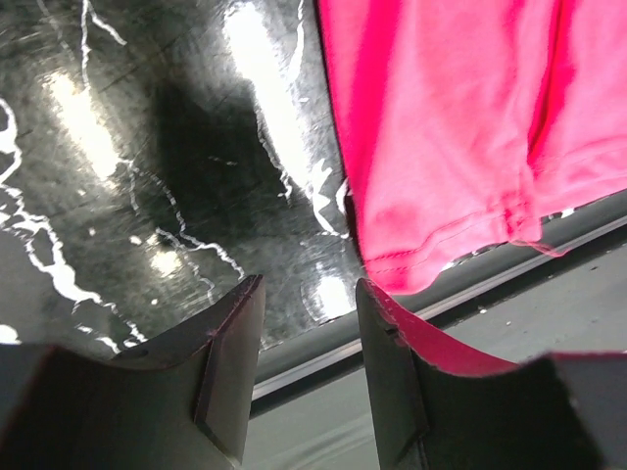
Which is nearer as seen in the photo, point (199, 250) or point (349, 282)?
point (199, 250)

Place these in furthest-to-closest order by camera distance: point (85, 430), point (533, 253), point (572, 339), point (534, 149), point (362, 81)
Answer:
point (572, 339) > point (533, 253) > point (534, 149) > point (362, 81) > point (85, 430)

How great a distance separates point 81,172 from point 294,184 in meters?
0.08

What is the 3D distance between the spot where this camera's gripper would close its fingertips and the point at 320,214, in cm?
3.5

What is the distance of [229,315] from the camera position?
0.334 feet

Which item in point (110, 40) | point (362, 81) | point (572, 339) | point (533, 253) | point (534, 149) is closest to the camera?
point (110, 40)

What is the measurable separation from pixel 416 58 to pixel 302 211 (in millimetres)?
74

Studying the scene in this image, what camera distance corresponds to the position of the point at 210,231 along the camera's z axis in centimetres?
15.5

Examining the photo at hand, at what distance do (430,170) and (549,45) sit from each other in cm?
7.2

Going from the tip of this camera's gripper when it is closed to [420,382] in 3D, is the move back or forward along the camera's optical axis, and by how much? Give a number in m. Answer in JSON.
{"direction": "back", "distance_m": 0.082}

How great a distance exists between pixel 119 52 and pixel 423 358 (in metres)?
0.12

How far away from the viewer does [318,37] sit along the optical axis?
5.28 inches

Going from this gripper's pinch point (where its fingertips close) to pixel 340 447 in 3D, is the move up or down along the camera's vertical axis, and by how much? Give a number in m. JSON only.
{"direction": "down", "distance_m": 0.117}

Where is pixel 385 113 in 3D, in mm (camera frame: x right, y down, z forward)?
(27, -47, 144)

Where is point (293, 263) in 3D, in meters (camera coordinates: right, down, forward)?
(-0.010, 0.012, 0.175)

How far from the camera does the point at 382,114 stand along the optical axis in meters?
0.14

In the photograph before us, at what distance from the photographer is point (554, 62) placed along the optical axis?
163 mm

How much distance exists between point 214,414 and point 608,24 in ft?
0.70

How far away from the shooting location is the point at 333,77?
139 millimetres

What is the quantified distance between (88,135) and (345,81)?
3.56 inches

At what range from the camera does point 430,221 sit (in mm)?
175

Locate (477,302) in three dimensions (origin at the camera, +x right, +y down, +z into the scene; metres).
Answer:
(0.100, 0.039, 0.234)

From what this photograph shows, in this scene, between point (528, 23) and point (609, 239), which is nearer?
point (528, 23)

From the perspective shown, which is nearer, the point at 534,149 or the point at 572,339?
the point at 534,149

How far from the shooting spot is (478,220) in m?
0.18

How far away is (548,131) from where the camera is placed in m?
0.17

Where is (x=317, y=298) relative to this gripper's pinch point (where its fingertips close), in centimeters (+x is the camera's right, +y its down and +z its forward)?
(0.3, 1.0, 3.9)
